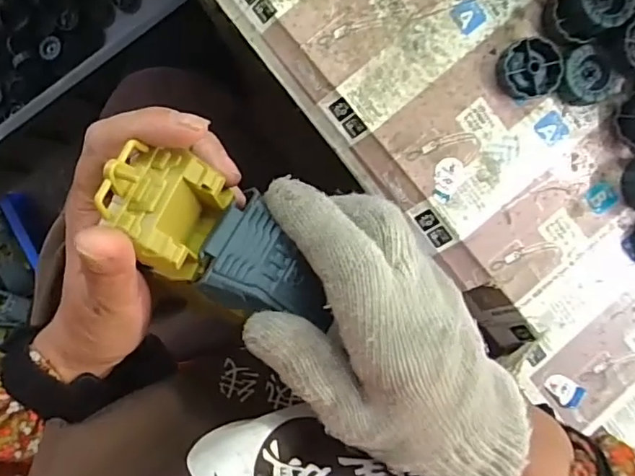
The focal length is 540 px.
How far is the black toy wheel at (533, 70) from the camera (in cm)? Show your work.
Edges: (494, 70), (563, 70)
True span ≈ 4.5 cm
Span in pixels = 563 − 494 = 69 px
Depth = focal length × true span ÷ span in pixels = 540 × 4.5 ÷ 69 = 35.2 cm
